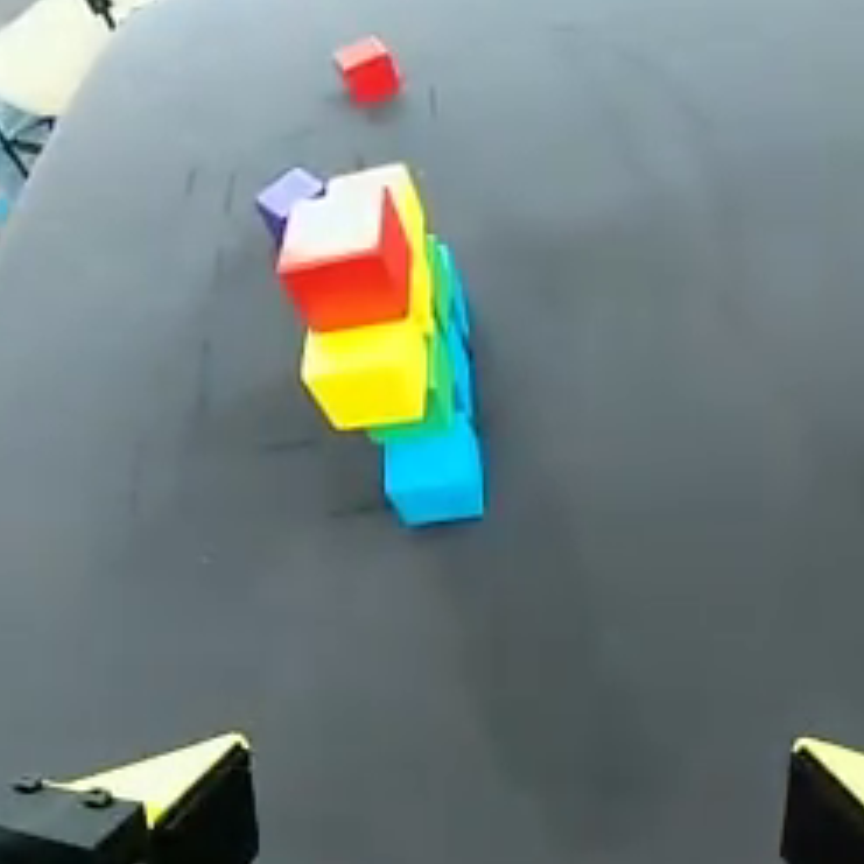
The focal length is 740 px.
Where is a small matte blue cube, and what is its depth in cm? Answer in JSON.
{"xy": [432, 473], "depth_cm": 25.6}
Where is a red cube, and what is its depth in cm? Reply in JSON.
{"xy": [348, 253], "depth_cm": 18.8}
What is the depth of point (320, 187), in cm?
33.9
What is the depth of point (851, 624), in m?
0.24
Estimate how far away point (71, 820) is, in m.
0.06
